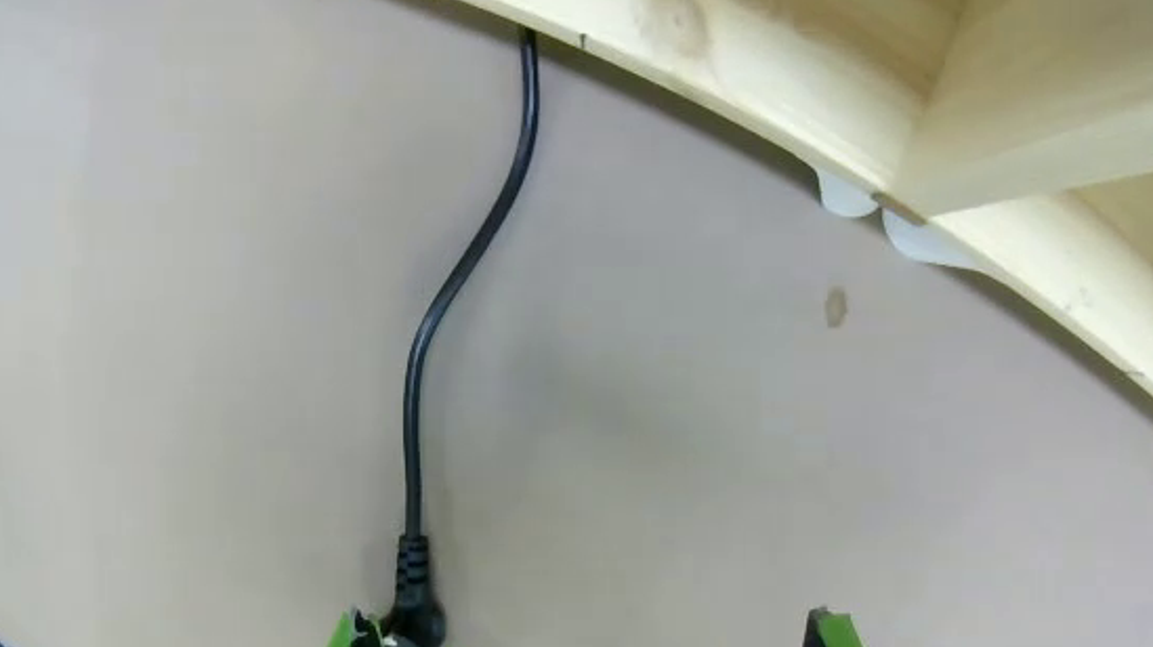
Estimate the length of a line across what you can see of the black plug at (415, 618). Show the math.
Real size ≈ 2.7 cm
Edges: (383, 618), (444, 618)
Size in the image = 444 - 383 = 61 px
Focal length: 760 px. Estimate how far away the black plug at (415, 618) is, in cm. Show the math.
Distance from the camera = focal length * real size / size in the image = 760 * 2.7 / 61 = 33.6 cm
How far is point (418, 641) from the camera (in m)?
0.311
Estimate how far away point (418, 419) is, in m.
0.321
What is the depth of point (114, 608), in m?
0.340
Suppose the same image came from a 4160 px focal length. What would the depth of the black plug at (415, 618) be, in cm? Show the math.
Distance from the camera = focal length * real size / size in the image = 4160 * 2.7 / 61 = 184.1 cm
